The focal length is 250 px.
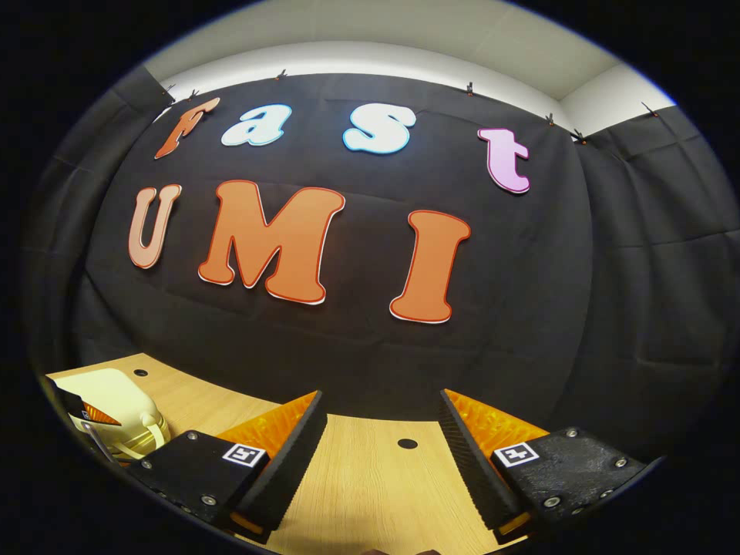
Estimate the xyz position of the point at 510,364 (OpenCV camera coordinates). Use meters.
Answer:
(0.393, 0.277, 0.573)

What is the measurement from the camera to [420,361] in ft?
1.878

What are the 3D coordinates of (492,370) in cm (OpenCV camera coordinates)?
(33.4, 28.9, 57.6)

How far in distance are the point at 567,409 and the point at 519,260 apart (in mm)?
619

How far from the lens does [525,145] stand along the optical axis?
0.578 m

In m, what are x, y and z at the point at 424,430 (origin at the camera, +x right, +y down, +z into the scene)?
(0.150, 0.495, 0.568)

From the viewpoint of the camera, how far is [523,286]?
0.576 meters

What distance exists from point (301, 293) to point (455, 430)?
0.489m

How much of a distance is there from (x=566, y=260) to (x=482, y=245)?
0.314m

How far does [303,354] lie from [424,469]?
43.4 cm

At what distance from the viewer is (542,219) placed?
58.3cm

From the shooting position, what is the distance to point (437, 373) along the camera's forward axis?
57.9cm

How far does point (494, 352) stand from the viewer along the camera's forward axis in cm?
57.4

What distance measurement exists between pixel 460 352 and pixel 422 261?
0.280 meters

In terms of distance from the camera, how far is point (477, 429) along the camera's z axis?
3.45 inches

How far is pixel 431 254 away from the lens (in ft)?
1.851

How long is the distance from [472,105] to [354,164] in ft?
1.637

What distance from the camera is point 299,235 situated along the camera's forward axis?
0.544 m
